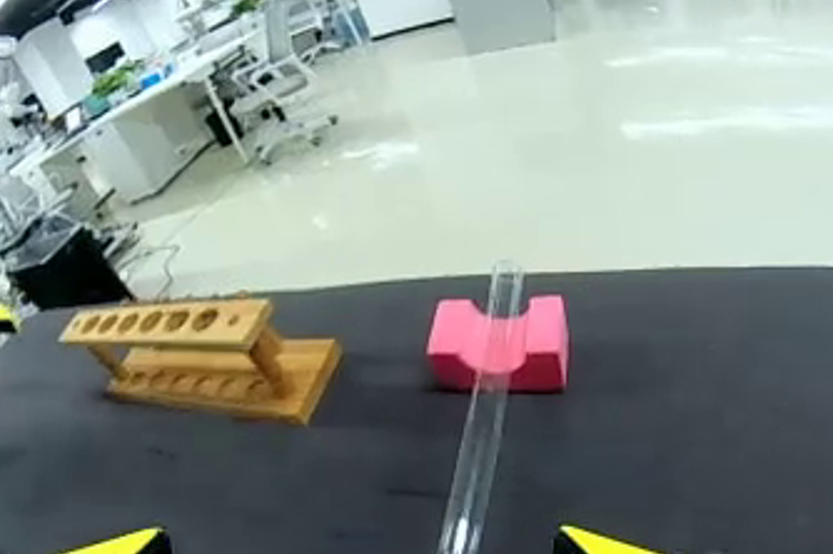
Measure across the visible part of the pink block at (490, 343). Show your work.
Real span ≈ 8.1 cm
Edge pixels: (430, 343), (567, 343)
Span in pixels = 567 - 430 = 137 px
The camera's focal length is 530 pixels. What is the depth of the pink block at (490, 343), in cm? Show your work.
Depth = focal length × real span / span in pixels = 530 × 8.1 / 137 = 31.3 cm
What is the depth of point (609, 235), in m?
1.603
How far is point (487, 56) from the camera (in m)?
3.281
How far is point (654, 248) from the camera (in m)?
1.491
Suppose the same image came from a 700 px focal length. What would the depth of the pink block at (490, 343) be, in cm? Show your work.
Depth = focal length × real span / span in pixels = 700 × 8.1 / 137 = 41.4 cm
